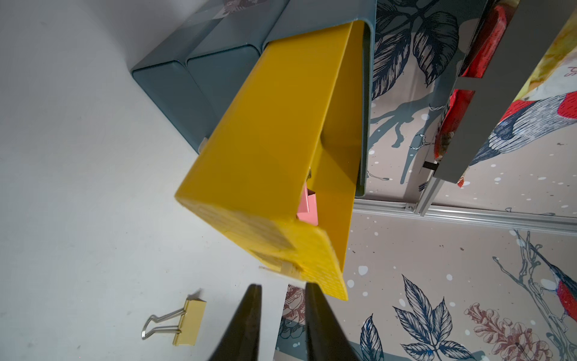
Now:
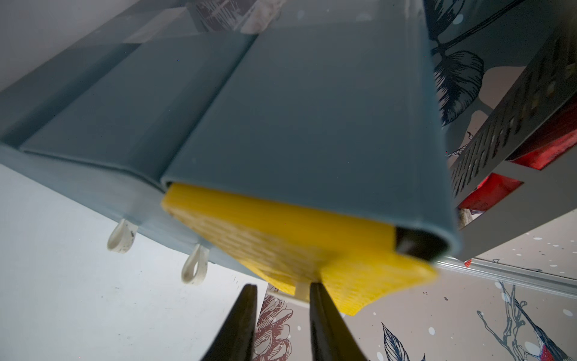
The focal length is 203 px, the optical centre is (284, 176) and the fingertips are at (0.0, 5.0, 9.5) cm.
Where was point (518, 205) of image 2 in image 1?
[477, 112]
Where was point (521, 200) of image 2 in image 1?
[478, 106]
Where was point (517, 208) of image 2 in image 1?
[477, 115]
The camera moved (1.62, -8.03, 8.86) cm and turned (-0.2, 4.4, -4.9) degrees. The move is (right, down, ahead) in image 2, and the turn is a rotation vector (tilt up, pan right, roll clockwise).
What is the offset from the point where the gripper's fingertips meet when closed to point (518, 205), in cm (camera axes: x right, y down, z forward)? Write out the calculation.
Same point in image 1: (477, 112)
Lens distortion: small, but non-square pixels can throw off triangulation
Depth ~ 18.1 cm
Right of the camera ~ 21.0 cm
Down from the camera ~ 2.5 cm
Offset = (right, down, depth) - fingertips = (21.0, 2.5, 18.1) - (0.0, 5.0, 9.5) = (21.0, -2.5, 8.6) cm
Is that point where the fingertips would close? no
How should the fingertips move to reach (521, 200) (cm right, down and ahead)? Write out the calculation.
Same point in image 1: (478, 106)
Lens distortion: small, but non-square pixels can throw off triangulation
Depth ~ 17.6 cm
Right of the camera = (x - centre x) * depth / focal length = (521 - 284) * 17.6 / 203 = 20.5 cm
Down from the camera = (y - centre y) * depth / focal length = (200 - 176) * 17.6 / 203 = 2.1 cm
Offset = (right, down, depth) - fingertips = (20.5, 2.1, 17.6) - (0.0, 5.0, 9.5) = (20.5, -2.9, 8.1) cm
Is that point where the fingertips would close? no
